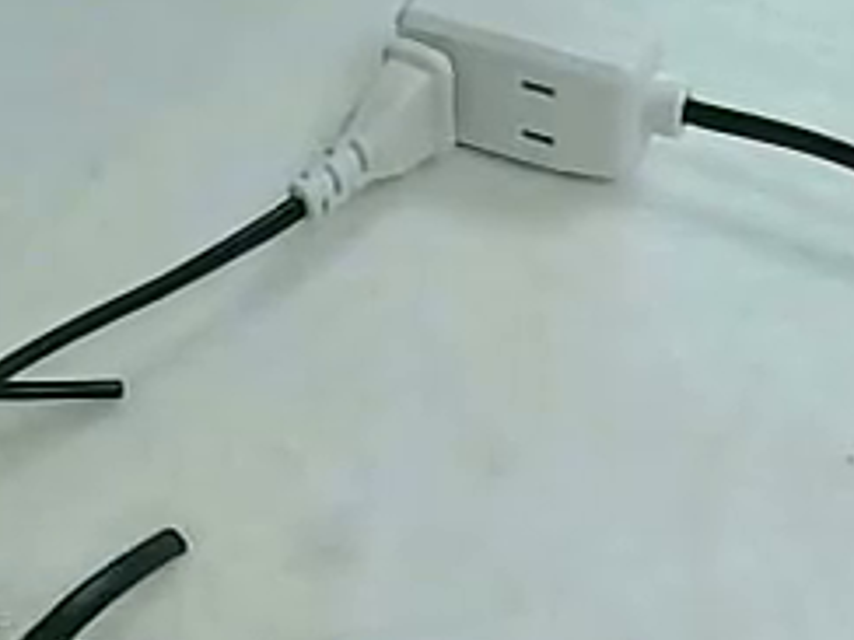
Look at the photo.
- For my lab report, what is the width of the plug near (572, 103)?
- 29 mm
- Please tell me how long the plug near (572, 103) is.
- 43 mm
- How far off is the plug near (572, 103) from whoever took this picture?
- 283 mm
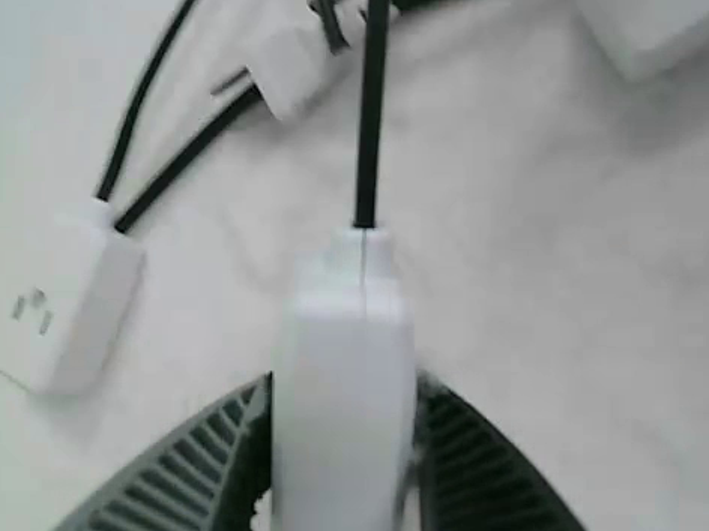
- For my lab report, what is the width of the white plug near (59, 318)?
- 32 mm
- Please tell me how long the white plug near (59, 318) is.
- 57 mm
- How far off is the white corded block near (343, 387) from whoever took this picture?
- 109 mm
